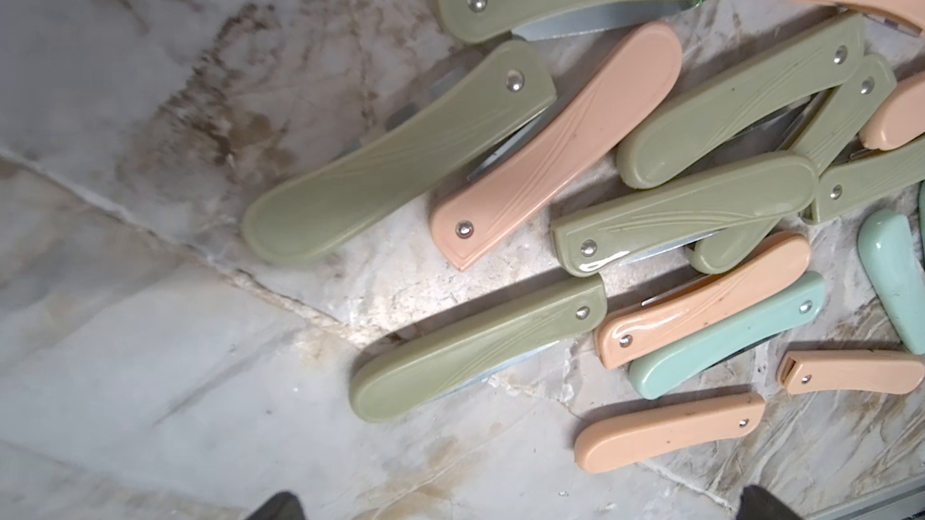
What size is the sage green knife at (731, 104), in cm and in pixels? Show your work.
True span ≈ 9.9 cm
Opposite edges: (618, 168), (863, 30)
Span in pixels = √((863 − 618)² + (168 − 30)²) = 281 px
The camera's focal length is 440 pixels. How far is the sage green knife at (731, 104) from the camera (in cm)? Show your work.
Depth = focal length × true span ÷ span in pixels = 440 × 9.9 ÷ 281 = 15.5 cm
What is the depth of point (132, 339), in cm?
13.1
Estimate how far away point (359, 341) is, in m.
0.152
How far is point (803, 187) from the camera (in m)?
0.157
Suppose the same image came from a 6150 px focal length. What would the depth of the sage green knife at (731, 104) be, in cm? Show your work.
Depth = focal length × true span ÷ span in pixels = 6150 × 9.9 ÷ 281 = 216.7 cm
